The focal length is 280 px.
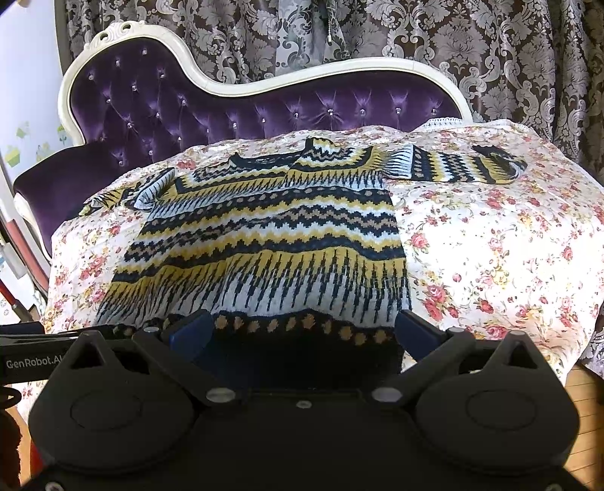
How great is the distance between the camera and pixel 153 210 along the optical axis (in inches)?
16.89

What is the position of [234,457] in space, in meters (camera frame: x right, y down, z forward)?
(-0.013, 0.037, 0.039)

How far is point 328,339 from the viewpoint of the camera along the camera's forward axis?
7.87 inches

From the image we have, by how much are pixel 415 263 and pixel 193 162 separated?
565 mm

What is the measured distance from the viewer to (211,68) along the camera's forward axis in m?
0.71

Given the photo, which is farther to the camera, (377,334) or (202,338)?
(377,334)

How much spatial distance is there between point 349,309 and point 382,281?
52 millimetres

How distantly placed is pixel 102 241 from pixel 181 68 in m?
0.62

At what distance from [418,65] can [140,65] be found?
832 millimetres

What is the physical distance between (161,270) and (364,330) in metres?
0.23

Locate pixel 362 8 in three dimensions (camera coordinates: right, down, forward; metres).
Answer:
(0.146, -0.621, 0.522)

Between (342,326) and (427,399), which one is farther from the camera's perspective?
(342,326)

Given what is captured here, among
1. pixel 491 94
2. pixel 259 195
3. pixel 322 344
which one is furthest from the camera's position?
pixel 491 94

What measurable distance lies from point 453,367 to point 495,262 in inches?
11.85

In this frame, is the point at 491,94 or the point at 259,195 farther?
the point at 491,94

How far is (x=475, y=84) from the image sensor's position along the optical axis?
58.1cm

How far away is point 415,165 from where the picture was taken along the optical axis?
0.44 m

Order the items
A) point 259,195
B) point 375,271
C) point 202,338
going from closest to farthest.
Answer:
point 202,338, point 375,271, point 259,195

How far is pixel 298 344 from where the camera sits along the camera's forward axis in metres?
0.20

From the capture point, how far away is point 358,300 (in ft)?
0.76

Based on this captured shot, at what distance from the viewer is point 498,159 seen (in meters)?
0.41

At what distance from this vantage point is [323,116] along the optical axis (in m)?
0.70

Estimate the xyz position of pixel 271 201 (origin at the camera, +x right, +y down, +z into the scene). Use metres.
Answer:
(-0.047, -0.064, 0.381)
